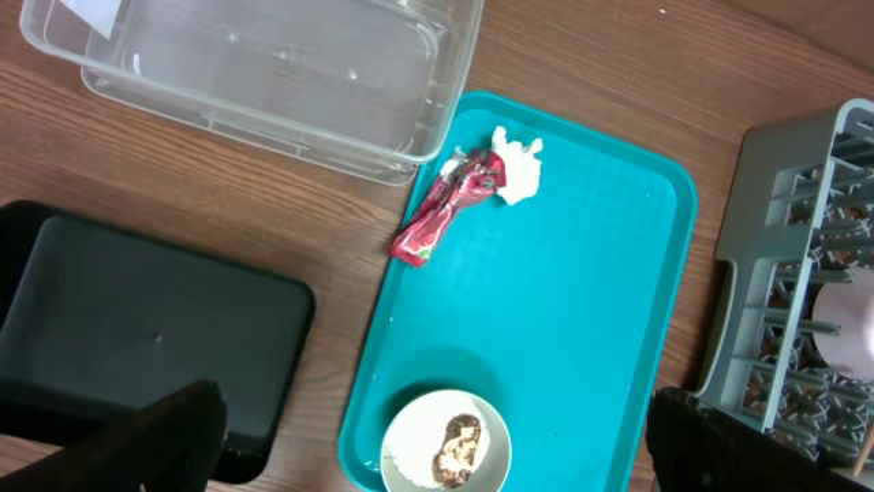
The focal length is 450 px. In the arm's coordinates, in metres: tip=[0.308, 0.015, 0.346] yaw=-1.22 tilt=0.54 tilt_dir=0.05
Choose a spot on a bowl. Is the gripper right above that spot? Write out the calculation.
Bowl: pixel (414, 438)
Going straight down, the gripper lands at: (373, 300)
Offset right in the image ~ 0.042 m
Offset up in the image ~ -0.130 m
Image right, in the arm's axes = (cos(yaw), sin(yaw)) = (cos(-1.22), sin(-1.22)) = (0.344, -0.939)
Image up, in the arm's axes = (-sin(yaw), cos(yaw)) = (0.939, 0.344)
Move = offset right * image right + offset up * image up = 0.042 * (0.344, -0.939) + (-0.130) * (0.939, 0.344) = (-0.108, -0.084) m
Target = tip + move = (0.308, 0.015) + (-0.108, -0.084) = (0.200, -0.069) m
Length of the move = sqrt((-0.108)**2 + (-0.084)**2) = 0.137 m
Lined up (within 0.02 m)? 0.137 >= 0.02, so no
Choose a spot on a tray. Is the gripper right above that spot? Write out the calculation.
Tray: pixel (526, 320)
Going straight down, the gripper lands at: (373, 300)
Offset right in the image ~ 0.160 m
Offset up in the image ~ -0.020 m
Image right, in the arm's axes = (cos(yaw), sin(yaw)) = (cos(-1.22), sin(-1.22)) = (0.344, -0.939)
Image up, in the arm's axes = (-sin(yaw), cos(yaw)) = (0.939, 0.344)
Move = offset right * image right + offset up * image up = 0.160 * (0.344, -0.939) + (-0.020) * (0.939, 0.344) = (0.036, -0.157) m
Target = tip + move = (0.308, 0.015) + (0.036, -0.157) = (0.344, -0.142) m
Length of the move = sqrt(0.036**2 + (-0.157)**2) = 0.161 m
Lined up (within 0.02 m)? 0.161 >= 0.02, so no
